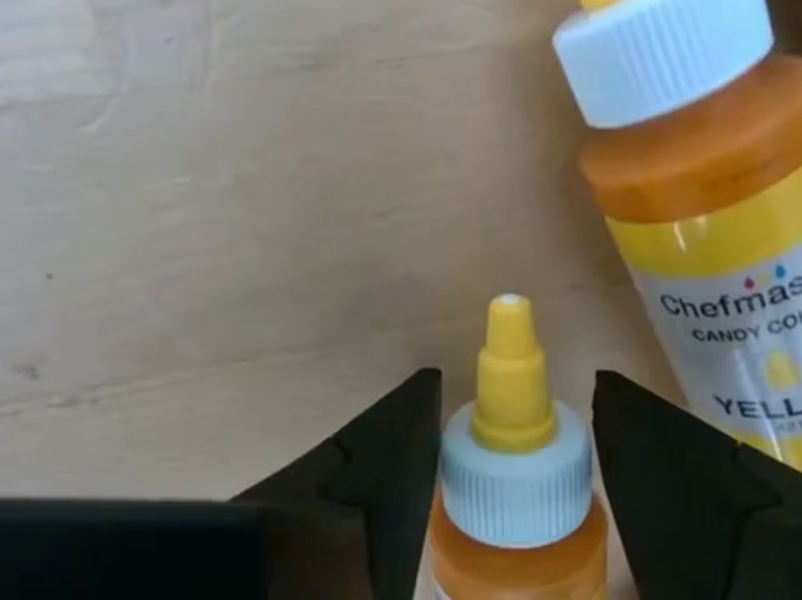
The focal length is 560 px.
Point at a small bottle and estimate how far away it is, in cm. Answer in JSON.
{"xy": [517, 533], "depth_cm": 9.0}
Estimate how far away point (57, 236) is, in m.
0.088
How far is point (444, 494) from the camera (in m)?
0.097
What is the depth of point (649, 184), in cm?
7.6
